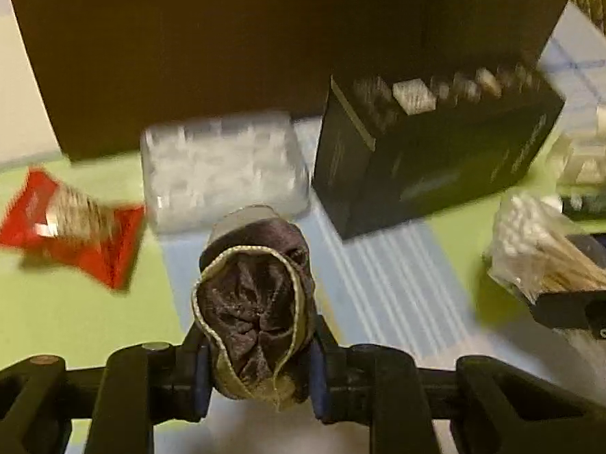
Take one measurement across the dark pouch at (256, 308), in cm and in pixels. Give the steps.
True size ≈ 3.0 cm
Opposite edges: (193, 314), (315, 304)
Apparent size = √((315 − 193)² + (314 − 304)²) = 122 px
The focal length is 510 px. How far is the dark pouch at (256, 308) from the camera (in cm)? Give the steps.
Depth = focal length × true size / apparent size = 510 × 3.0 / 122 = 12.5 cm
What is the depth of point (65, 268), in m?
0.251
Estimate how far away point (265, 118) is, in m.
0.285
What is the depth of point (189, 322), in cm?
24.0
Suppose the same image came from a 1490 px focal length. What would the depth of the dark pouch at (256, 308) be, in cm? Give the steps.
Depth = focal length × true size / apparent size = 1490 × 3.0 / 122 = 36.6 cm
